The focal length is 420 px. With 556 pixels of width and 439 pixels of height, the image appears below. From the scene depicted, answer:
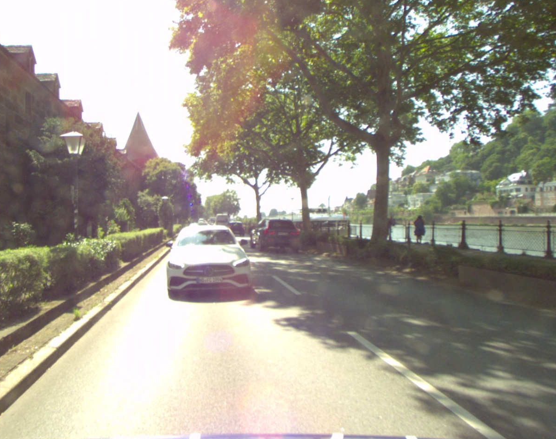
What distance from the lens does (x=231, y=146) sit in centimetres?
4082

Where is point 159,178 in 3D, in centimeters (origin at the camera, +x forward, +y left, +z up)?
(5878, 1747, 595)

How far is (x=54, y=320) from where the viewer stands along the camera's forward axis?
225 inches

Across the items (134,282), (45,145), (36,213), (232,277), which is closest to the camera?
(232,277)

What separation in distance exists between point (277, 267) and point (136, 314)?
25.7 feet

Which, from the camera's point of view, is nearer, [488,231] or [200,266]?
[200,266]

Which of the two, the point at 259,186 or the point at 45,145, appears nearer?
the point at 45,145

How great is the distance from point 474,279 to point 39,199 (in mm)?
16336

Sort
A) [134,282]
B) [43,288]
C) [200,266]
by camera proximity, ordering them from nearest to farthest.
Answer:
[43,288]
[200,266]
[134,282]

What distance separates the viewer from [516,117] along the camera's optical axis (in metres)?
21.2

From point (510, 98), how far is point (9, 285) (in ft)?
76.4

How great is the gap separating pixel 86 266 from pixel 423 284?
27.0 ft

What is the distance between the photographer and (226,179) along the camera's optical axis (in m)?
65.6

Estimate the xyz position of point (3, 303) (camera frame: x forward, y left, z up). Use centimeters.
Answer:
(528, 388, -118)

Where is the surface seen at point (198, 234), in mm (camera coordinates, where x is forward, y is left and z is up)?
(10418, 2085, -370)

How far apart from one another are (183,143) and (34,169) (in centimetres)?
3936

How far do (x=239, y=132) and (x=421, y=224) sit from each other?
1790 centimetres

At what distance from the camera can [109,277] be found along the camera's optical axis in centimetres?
999

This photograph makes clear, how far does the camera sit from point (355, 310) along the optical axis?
7.99m

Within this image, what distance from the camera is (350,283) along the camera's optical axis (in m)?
11.3

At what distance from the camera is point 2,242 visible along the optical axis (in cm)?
1557

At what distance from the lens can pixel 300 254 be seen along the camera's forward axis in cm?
2020

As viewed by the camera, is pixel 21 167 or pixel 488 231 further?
pixel 488 231
